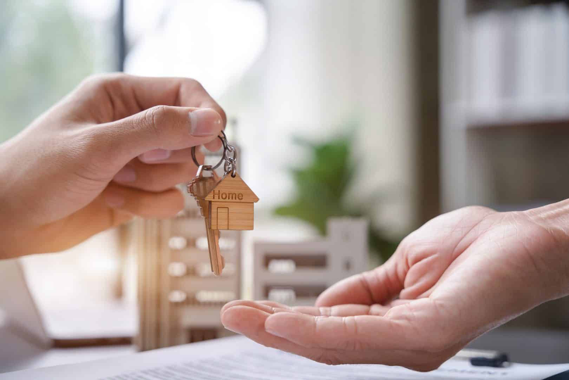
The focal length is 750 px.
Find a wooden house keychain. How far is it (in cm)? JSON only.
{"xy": [222, 201], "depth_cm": 39.9}
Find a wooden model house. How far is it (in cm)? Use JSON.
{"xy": [311, 263], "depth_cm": 57.7}
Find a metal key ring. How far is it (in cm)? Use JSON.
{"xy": [222, 155], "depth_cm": 45.4}
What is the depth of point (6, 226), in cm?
47.4
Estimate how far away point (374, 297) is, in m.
0.47
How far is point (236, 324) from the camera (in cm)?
35.3
